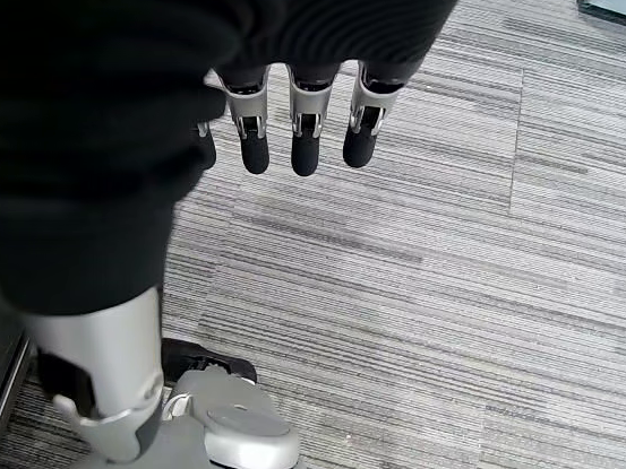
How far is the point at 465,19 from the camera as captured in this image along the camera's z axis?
74.0cm

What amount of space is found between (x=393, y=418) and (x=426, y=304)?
181 millimetres

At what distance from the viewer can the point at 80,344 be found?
0.231ft

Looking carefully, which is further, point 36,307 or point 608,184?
point 608,184

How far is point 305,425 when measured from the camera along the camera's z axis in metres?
0.518

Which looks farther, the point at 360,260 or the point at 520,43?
the point at 520,43

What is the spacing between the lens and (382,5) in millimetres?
72

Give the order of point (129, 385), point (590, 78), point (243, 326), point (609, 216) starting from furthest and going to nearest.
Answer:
point (590, 78) > point (609, 216) > point (243, 326) > point (129, 385)

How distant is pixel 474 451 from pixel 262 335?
35.7cm

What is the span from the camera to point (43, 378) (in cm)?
7.8

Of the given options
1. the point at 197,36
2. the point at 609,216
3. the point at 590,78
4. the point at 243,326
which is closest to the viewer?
the point at 197,36

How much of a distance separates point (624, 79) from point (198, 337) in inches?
35.93

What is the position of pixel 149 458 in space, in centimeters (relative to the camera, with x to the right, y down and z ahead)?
(-7.8, 10.8, 16.1)

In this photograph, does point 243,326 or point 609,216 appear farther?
point 609,216

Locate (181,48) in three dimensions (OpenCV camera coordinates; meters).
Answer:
(-0.020, -0.028, 0.054)

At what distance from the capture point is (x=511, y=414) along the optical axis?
1.826 feet

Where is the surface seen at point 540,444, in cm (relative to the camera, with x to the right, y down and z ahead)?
(33.8, 31.5, 54.9)

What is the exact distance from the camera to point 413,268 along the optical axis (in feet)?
1.970

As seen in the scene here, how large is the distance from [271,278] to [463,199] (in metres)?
0.356

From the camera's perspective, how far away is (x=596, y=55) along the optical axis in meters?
0.749

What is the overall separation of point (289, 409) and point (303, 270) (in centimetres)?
21.2

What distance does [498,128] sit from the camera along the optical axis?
2.252 ft

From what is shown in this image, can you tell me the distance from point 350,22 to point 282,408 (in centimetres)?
54.1
